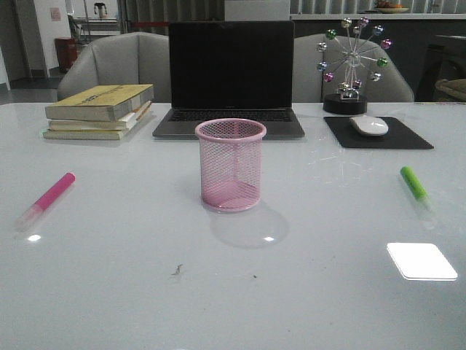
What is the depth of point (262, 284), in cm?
34.0
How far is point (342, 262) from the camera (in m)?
0.369
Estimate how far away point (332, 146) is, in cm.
67.8
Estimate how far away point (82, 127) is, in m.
0.716
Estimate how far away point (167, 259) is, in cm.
37.4
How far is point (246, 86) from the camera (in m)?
0.882
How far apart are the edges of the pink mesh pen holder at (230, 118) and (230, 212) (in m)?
0.130
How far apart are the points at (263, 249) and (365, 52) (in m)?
0.935
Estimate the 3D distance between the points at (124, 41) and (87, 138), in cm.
67.8
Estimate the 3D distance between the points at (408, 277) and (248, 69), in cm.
64.9
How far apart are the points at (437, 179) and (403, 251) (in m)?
0.223
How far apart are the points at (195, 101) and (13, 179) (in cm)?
46.1
